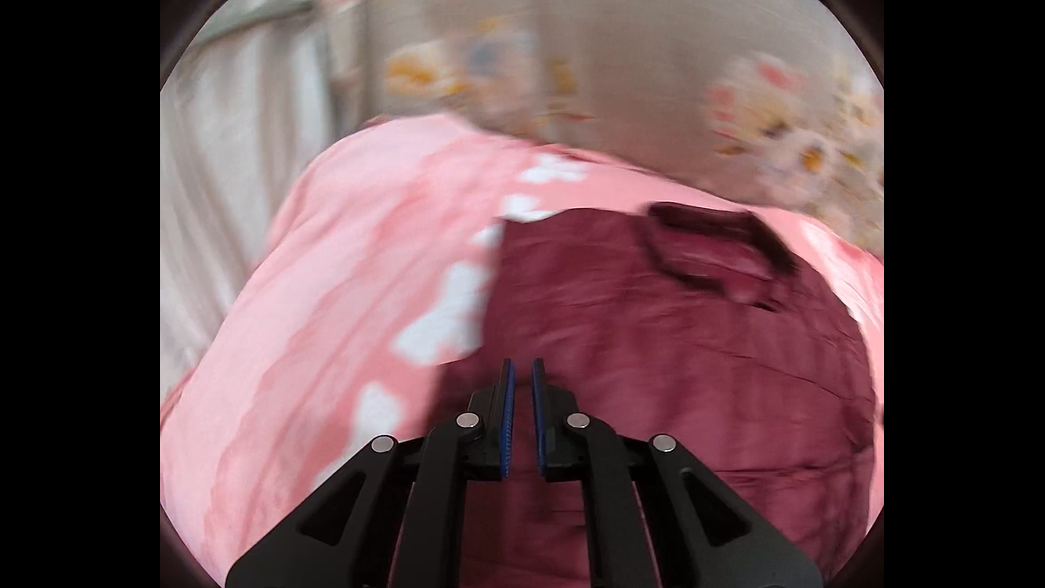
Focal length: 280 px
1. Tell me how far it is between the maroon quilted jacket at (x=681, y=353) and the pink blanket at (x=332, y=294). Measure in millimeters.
355
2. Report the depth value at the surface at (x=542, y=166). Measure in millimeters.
419
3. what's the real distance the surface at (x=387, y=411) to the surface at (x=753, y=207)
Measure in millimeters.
668
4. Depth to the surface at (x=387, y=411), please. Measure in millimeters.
181
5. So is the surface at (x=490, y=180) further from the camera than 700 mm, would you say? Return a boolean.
False
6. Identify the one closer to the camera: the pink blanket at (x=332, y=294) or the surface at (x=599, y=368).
surface at (x=599, y=368)
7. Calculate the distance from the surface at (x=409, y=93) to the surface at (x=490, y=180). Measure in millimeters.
283
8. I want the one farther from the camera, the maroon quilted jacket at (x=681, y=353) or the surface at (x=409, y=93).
surface at (x=409, y=93)
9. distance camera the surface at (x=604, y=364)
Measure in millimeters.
195
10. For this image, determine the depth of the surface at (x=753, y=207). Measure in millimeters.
401
